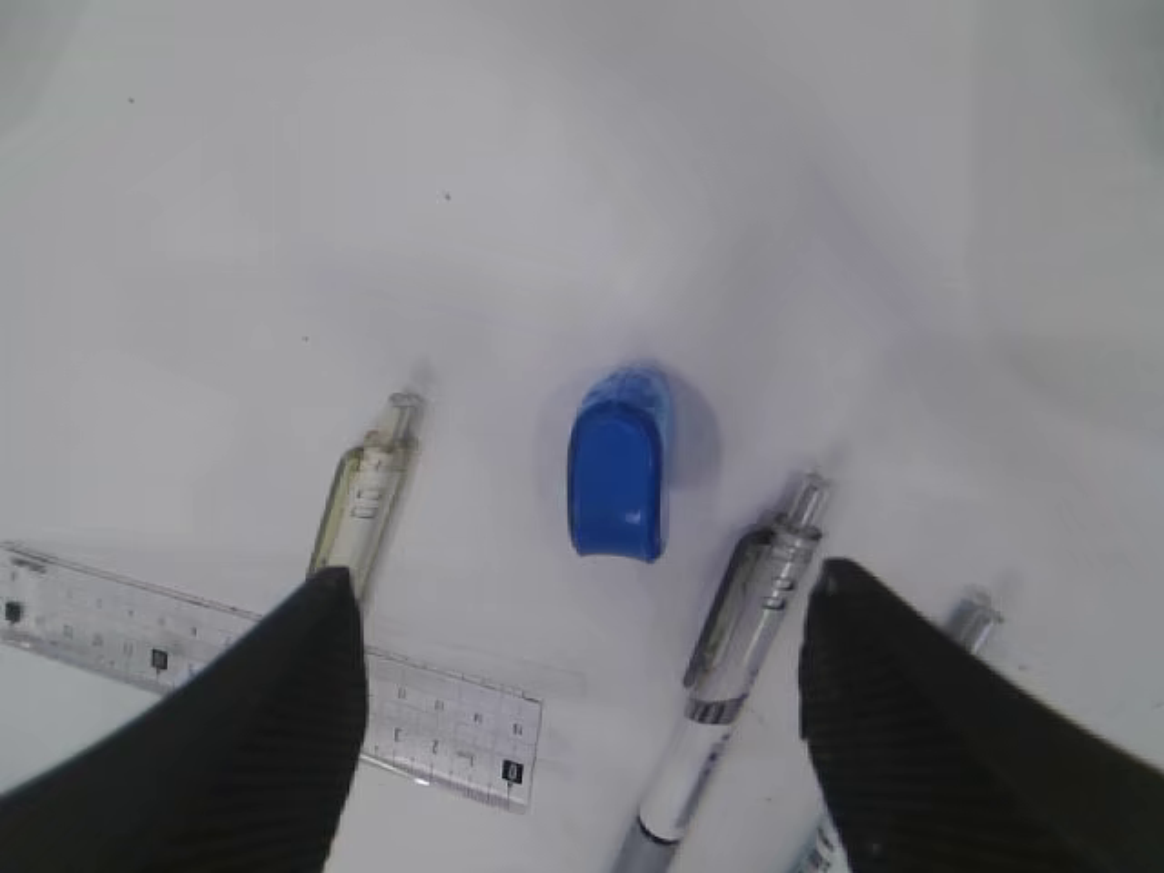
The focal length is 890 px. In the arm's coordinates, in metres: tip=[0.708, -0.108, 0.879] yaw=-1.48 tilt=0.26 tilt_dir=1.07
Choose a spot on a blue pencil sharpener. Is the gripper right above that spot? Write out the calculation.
Blue pencil sharpener: at (621, 437)
Where the gripper would land: (631, 458)
Offset right in the picture ≈ -0.003 m
Offset up in the picture ≈ 0.004 m
Picture right, in the arm's axes = (cos(yaw), sin(yaw)) = (cos(-1.48), sin(-1.48)) = (0.091, -0.996)
Picture up, in the arm's axes = (-sin(yaw), cos(yaw)) = (0.996, 0.091)
Move = offset right · picture right + offset up · picture up = -0.003 · (0.091, -0.996) + 0.004 · (0.996, 0.091) = (0.004, 0.003) m
Target = tip + move = (0.708, -0.108) + (0.004, 0.003) = (0.712, -0.105) m
Length of the move = √(0.004² + 0.003²) = 0.005 m
Lined up (within 0.02 m)? 0.005 < 0.02, so yes
